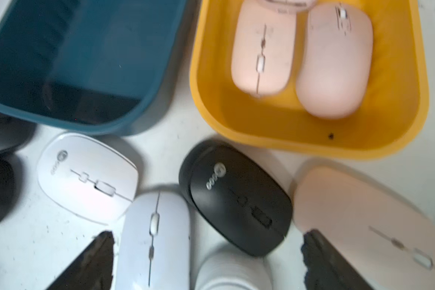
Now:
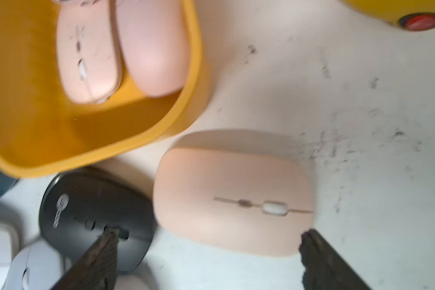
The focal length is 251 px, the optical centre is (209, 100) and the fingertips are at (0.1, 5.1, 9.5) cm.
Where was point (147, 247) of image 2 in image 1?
[279, 242]
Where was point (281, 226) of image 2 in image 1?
[425, 277]
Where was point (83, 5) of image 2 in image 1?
[280, 12]
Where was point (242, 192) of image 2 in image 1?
[395, 233]
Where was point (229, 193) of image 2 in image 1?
[383, 229]
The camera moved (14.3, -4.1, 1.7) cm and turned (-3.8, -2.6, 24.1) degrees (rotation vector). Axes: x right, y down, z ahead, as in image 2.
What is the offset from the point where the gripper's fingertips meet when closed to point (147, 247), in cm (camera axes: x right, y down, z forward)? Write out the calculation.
Same point in image 1: (279, 242)
Lens distortion: small
Corrected for the turn = (279, 242) rotated by (3.8, 2.6, -24.1) degrees = (337, 181)
Parallax in x = 337 - 147 = 190 px
Pixels from centre = 337 - 209 = 128 px
Depth = (focal length * move right - pixels from centre * move ahead) / parallax = (251 * 14.3 - 128 * 1.7) / 190 = (3589.3 - 217.6) / 190 = 3371.7 / 190 = 17.7 cm
Right of the camera ~ -4.4 cm
Down from the camera ~ 9.7 cm
From the fingertips = (right, down, depth) - fingertips = (-4.4, 9.7, 17.7) - (0.1, 5.1, 9.5) = (-4.5, 4.6, 8.2) cm
If I closed now, would that point be between the fingertips? no
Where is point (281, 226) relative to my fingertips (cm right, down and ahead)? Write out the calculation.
Same point in image 1: (425, 277)
Lens distortion: small
Corrected for the turn = (425, 277) rotated by (3.8, 2.6, -24.1) degrees = (490, 156)
Parallax in x = 490 - 281 = 209 px
Pixels from centre = 490 - 209 = 281 px
Depth = (focal length * move right - pixels from centre * move ahead) / parallax = (251 * 14.3 - 281 * 1.7) / 209 = (3589.3 - 477.7) / 209 = 3111.6 / 209 = 14.9 cm
Right of the camera ~ 4.3 cm
Down from the camera ~ 7.0 cm
From the fingertips = (right, down, depth) - fingertips = (4.3, 7.0, 14.9) - (0.1, 5.1, 9.5) = (4.2, 1.9, 5.4) cm
If I closed now, would that point be between the fingertips? no
